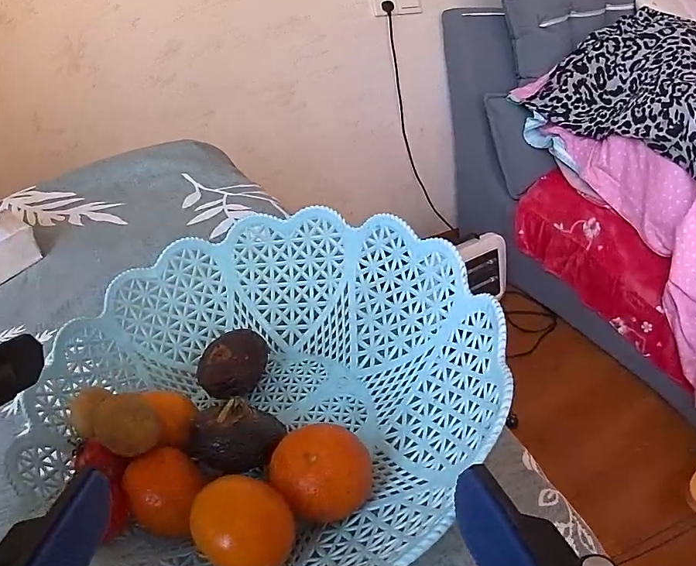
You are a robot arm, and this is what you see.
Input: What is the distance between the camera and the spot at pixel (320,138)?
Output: Its depth is about 136.7 cm.
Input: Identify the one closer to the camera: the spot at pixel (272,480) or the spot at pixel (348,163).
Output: The spot at pixel (272,480) is nearer the lens.
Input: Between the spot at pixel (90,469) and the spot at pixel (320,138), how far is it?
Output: Around 135.7 cm, point to point.
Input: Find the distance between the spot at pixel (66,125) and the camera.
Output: It's 101.7 cm away.
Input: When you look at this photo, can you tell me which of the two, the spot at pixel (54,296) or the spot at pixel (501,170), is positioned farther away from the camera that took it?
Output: That's the spot at pixel (501,170).
